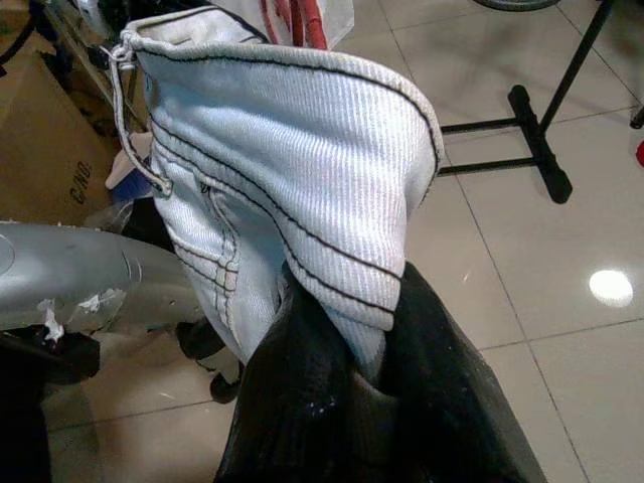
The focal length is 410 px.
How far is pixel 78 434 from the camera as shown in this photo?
0.862 meters

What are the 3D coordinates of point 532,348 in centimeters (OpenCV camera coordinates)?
(43.6, 23.1, 83.3)

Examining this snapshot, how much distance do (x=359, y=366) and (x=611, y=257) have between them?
3.431ft

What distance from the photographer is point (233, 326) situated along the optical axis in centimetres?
12.4

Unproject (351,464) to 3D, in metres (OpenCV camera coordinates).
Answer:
(0.004, 0.034, 0.060)

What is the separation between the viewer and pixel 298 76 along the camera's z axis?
66 mm

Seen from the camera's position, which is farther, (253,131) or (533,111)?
(533,111)

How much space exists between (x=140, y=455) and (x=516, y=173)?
1085 millimetres

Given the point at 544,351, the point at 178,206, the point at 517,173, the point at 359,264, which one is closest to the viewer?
the point at 359,264

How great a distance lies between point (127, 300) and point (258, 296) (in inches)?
13.57

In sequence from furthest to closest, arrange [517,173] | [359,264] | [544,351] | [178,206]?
[517,173]
[544,351]
[178,206]
[359,264]

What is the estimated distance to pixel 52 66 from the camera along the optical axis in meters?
0.936

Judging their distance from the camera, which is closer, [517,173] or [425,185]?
[425,185]

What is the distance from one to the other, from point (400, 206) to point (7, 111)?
37.62 inches

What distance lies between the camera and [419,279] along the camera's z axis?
0.232ft

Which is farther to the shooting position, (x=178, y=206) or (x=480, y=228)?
(x=480, y=228)

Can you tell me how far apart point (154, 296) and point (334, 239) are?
424mm

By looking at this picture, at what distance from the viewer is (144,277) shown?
420 mm

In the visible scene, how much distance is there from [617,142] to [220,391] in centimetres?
113.3

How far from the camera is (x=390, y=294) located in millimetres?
62

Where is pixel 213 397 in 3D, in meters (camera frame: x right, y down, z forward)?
(-0.229, 0.340, 0.849)

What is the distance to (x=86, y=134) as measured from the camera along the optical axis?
99.5cm

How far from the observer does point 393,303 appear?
63 mm
